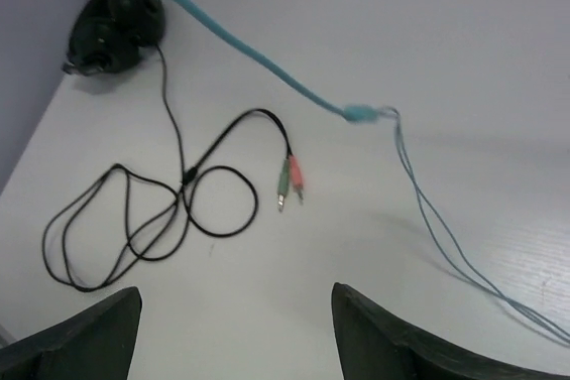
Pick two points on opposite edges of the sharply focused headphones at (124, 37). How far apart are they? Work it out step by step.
Actual span ≈ 12.0 cm
Edges: (70, 37), (161, 37)
Apparent span = 161 - 70 = 91 px
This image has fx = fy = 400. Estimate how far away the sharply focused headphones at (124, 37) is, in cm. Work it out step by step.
Distance from the camera = focal length × actual span / apparent span = 400 × 12.0 / 91 = 52.7 cm
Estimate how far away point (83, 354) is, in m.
0.099
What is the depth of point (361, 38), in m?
0.362
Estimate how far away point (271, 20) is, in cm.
43.1
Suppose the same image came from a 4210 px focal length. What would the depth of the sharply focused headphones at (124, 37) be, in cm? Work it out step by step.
Distance from the camera = focal length × actual span / apparent span = 4210 × 12.0 / 91 = 555.2 cm
